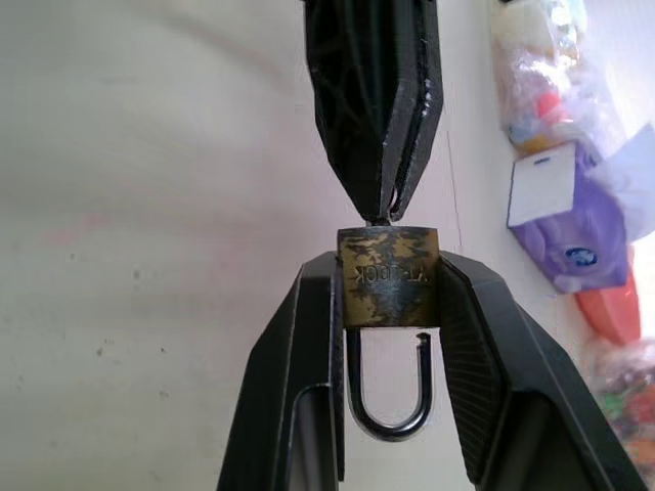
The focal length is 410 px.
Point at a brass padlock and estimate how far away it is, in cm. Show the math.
Location: (389, 275)
Endpoints: (388, 226), (389, 326)
Size in the image = √((389 − 388)² + (326 − 226)²) = 100 px
Actual size ≈ 2.2 cm
Depth = focal length × actual size / size in the image = 410 × 2.2 / 100 = 9.0 cm
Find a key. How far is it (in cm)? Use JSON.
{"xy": [380, 223], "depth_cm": 9.7}
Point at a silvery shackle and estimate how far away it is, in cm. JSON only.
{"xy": [391, 432], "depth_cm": 9.2}
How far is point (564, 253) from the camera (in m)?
0.348
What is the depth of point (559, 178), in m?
0.341
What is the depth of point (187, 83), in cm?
16.5
